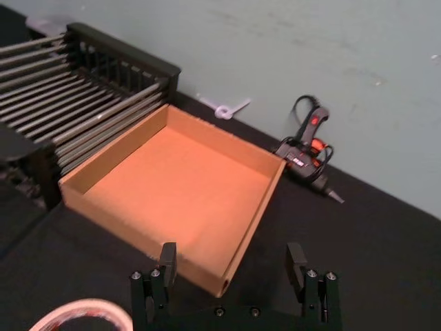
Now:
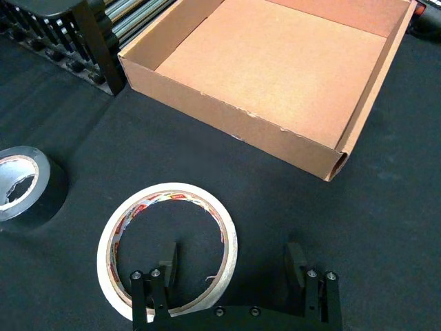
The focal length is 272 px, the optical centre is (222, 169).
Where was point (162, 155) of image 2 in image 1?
[84, 271]
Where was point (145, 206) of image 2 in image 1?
[59, 323]
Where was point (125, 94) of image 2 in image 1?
[59, 210]
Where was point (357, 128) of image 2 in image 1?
[237, 260]
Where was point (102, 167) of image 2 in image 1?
[23, 282]
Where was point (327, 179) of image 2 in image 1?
[218, 296]
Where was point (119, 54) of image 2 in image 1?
[60, 181]
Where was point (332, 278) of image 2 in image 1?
on the gripper
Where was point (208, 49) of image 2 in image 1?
[137, 175]
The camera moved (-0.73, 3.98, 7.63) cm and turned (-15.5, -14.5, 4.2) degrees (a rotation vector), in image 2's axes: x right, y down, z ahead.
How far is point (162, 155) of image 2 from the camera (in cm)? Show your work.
In image 1: (84, 271)
Lens distortion: small
Corrected for the turn = (84, 271) rotated by (15.5, 14.5, -4.2) degrees = (172, 194)
Disparity in y = 194 − 155 = 39 px
Pixels from centre = 194 − 169 = 25 px
Depth = (focal length × move down − pixels from centre × move ahead) ÷ disparity = (272 × 3.98 − 25 × 7.63) ÷ 39 = (1082.56 − 190.75) ÷ 39 = 891.81 ÷ 39 = 22.9 cm
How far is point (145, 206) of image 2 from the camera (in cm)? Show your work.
In image 1: (59, 323)
Lens distortion: small
Corrected for the turn = (59, 323) rotated by (15.5, 14.5, -4.2) degrees = (160, 234)
Disparity in y = 234 − 206 = 28 px
Pixels from centre = 234 − 169 = 65 px
Depth = (focal length × move down − pixels from centre × move ahead) ÷ disparity = (272 × 3.98 − 65 × 7.63) ÷ 28 = (1082.56 − 495.95) ÷ 28 = 586.61 ÷ 28 = 21.0 cm
